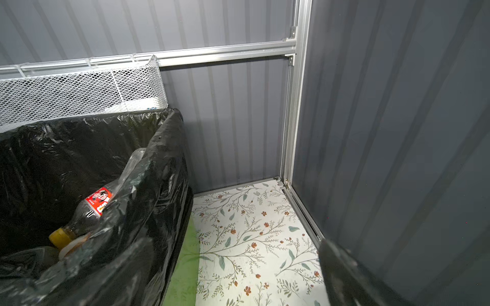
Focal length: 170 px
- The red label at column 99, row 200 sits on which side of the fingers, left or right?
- left
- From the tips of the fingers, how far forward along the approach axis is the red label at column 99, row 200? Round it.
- approximately 19 cm
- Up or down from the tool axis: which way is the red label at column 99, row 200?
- down
